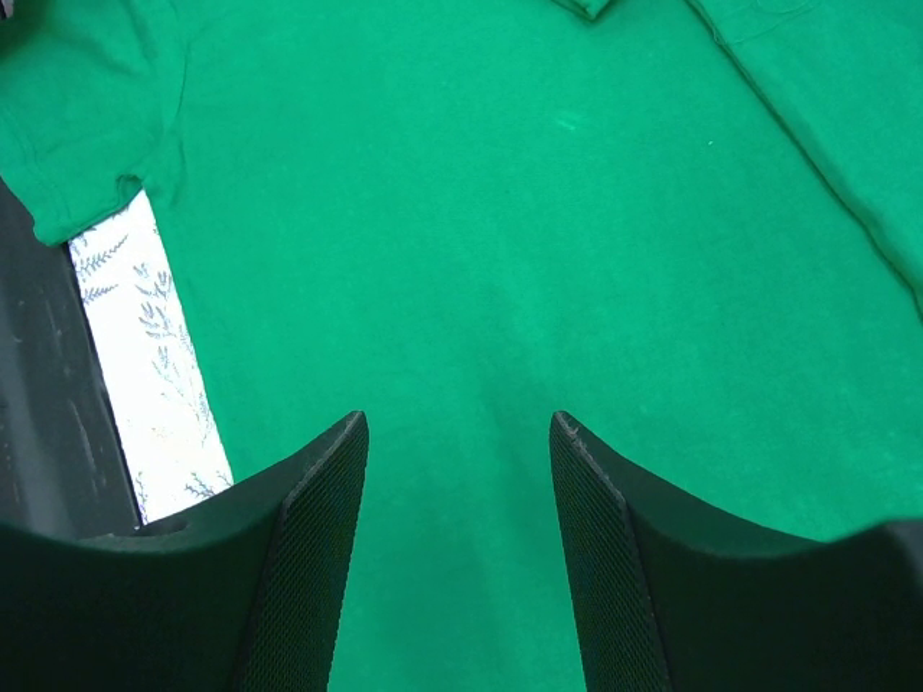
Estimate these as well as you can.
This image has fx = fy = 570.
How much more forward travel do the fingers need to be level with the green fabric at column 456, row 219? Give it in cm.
13.3 centimeters
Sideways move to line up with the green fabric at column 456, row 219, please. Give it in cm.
Left: 0.2 centimeters
